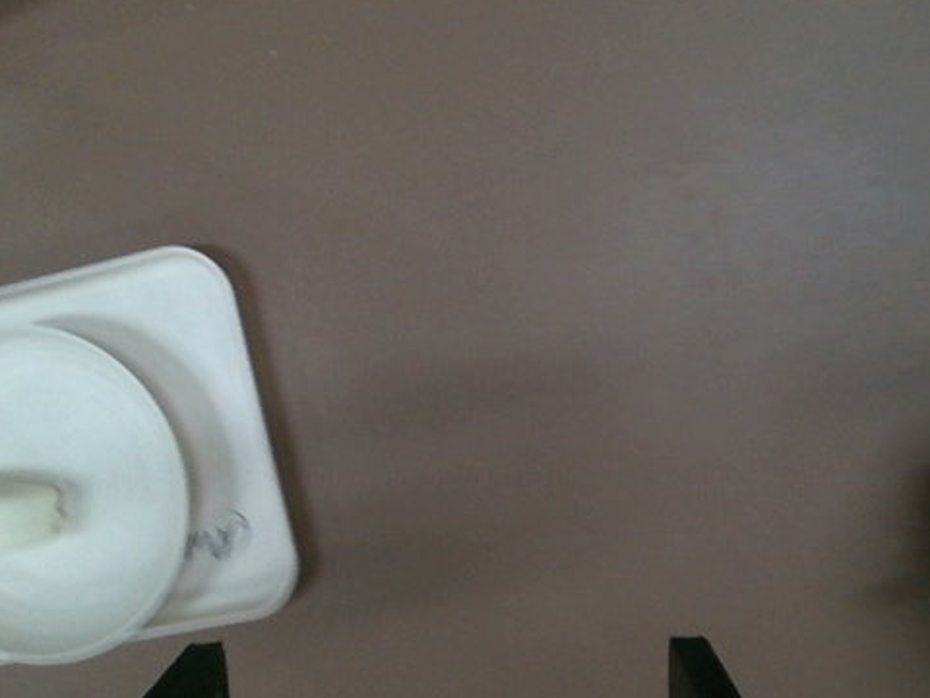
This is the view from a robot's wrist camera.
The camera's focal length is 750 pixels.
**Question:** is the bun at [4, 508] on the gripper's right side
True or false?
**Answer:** False.

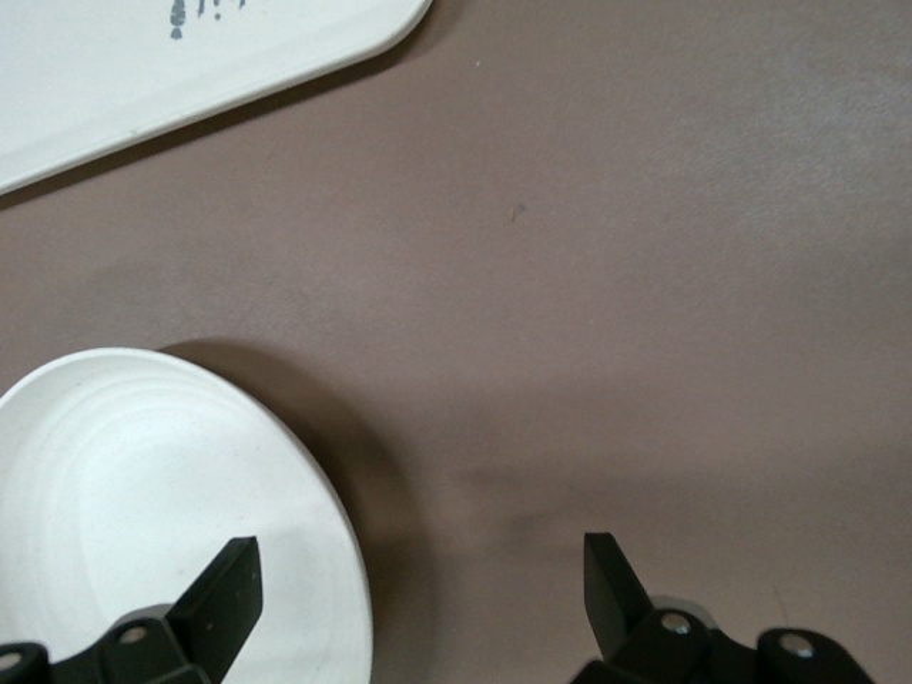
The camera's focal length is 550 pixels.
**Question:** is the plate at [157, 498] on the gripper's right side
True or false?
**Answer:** False.

